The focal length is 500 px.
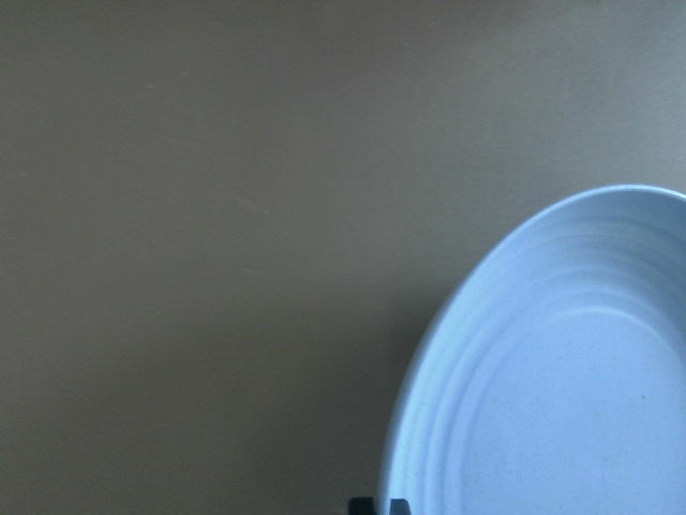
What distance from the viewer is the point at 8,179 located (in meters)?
0.187

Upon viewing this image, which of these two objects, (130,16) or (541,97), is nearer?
(130,16)

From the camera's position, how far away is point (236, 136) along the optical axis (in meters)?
0.204

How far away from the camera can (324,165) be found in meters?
0.210

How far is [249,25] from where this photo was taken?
209 mm

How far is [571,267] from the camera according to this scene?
20.2 cm

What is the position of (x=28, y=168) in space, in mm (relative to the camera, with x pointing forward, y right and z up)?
(189, -120, 35)

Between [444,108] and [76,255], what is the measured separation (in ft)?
0.538

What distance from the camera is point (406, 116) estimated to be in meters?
0.219

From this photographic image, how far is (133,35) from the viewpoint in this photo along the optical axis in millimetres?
199

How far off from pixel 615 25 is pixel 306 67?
15.6 centimetres

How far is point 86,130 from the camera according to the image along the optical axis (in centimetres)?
19.4

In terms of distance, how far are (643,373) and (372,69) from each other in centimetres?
17.8

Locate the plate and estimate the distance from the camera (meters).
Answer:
[556,396], 0.202 meters

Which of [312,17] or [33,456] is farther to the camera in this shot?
[312,17]

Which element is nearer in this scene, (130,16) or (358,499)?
(358,499)

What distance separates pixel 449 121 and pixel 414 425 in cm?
13.1

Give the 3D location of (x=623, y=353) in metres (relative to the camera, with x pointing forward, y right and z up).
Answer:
(0.214, 0.120, -0.040)
